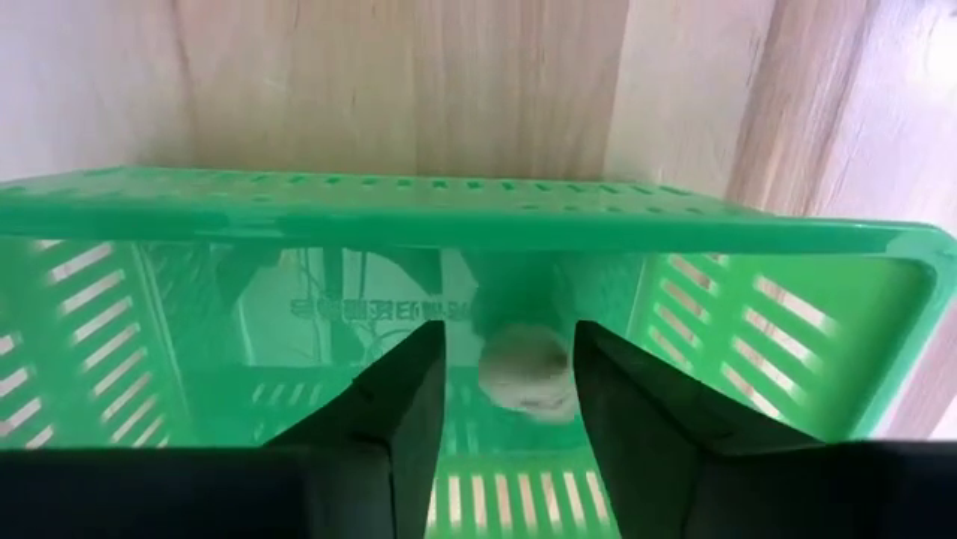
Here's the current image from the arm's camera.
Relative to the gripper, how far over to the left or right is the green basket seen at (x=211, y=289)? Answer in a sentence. The off-center distance of the green basket from the gripper centerline is 7.4 centimetres to the left.
